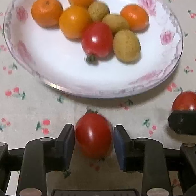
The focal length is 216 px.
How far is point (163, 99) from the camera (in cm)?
21.2
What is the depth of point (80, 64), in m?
0.213
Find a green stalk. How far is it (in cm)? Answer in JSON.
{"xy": [91, 59], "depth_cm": 20.7}
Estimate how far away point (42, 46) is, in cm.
21.4
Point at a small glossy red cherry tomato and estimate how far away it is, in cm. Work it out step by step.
Pixel: (93, 138)
Edges: (92, 159), (94, 111)
Apparent size = √((94 − 92)² + (159 − 111)²) = 48 px
Physical size ≈ 3.5 cm
Depth = focal length × physical size ÷ apparent size = 216 × 3.5 ÷ 48 = 15.8 cm
